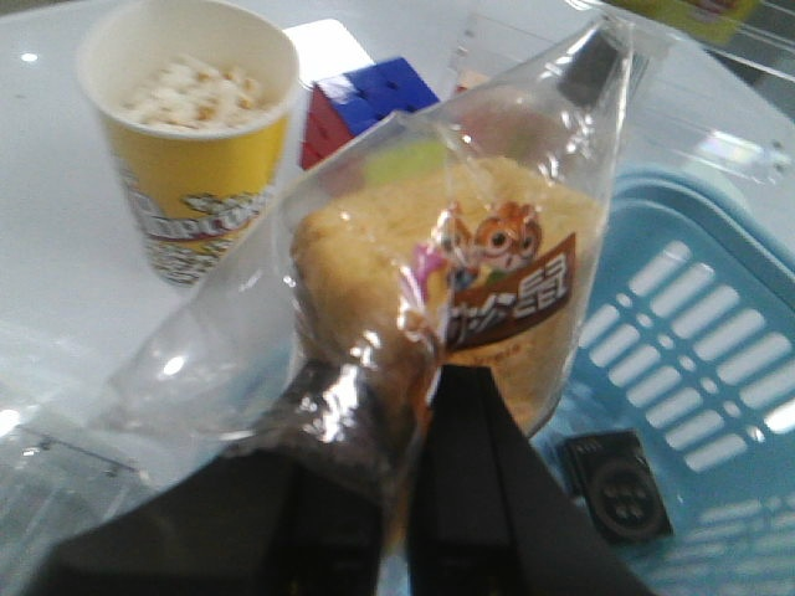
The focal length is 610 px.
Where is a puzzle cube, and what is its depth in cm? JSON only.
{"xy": [349, 102], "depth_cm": 47.5}
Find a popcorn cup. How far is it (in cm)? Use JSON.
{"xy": [196, 185], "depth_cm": 35.5}
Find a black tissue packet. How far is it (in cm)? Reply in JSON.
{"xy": [609, 465], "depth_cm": 41.2}
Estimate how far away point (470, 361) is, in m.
0.123
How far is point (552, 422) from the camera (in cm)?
45.0
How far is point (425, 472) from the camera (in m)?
0.088
